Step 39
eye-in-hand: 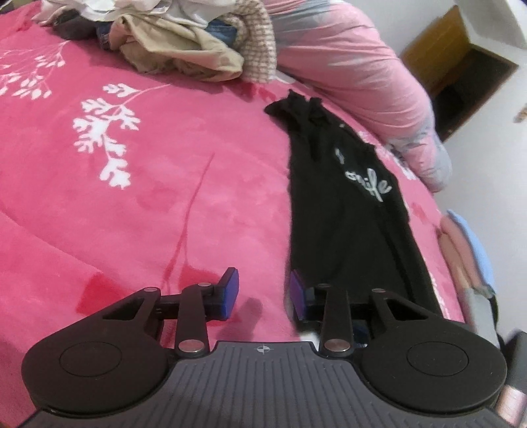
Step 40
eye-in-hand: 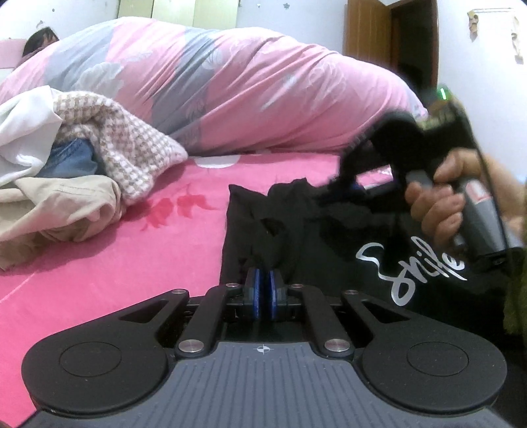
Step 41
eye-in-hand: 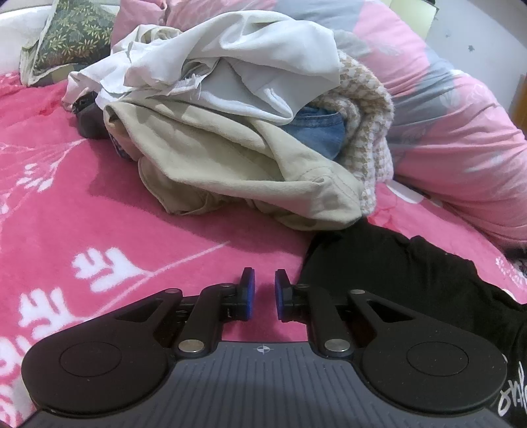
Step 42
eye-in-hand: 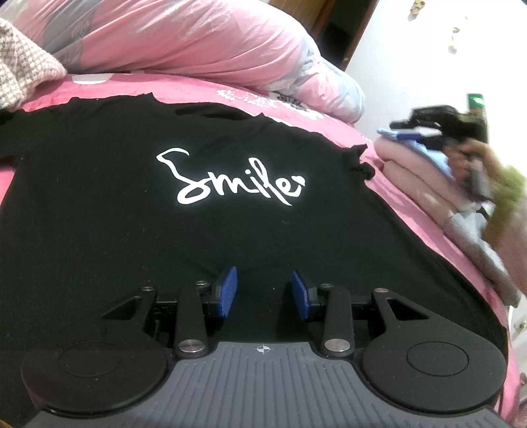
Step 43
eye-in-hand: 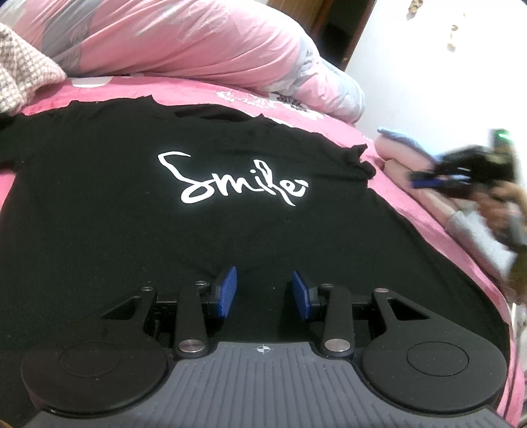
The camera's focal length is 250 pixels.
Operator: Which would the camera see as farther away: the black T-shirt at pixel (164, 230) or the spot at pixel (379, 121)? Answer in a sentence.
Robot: The spot at pixel (379, 121) is deeper.
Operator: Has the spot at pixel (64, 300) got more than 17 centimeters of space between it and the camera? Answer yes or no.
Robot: No
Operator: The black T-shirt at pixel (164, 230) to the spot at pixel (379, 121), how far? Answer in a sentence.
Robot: That's roughly 174.3 centimeters.
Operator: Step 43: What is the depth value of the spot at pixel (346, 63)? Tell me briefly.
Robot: Roughly 172.1 centimeters.
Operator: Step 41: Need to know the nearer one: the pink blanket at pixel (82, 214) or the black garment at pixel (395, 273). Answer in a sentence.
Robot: The closer one is the pink blanket.
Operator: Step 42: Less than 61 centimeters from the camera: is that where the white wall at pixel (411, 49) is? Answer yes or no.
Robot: No
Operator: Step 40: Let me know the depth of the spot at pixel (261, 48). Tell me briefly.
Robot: Depth: 42.3 centimeters.
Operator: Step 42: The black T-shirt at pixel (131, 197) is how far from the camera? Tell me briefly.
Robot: Somewhere near 17.2 centimeters.
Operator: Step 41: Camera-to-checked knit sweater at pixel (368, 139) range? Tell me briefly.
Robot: Looks like 22.6 centimeters.
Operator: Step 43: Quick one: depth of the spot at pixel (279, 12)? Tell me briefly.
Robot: About 54.6 centimeters.
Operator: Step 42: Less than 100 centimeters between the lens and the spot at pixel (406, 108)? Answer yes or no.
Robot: No
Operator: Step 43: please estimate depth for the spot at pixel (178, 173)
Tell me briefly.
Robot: 21.9 centimeters or so.
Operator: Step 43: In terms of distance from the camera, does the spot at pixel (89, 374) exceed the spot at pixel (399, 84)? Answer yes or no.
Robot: No
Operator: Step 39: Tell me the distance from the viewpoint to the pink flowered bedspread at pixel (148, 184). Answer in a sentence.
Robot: It's 19.1 centimeters away.
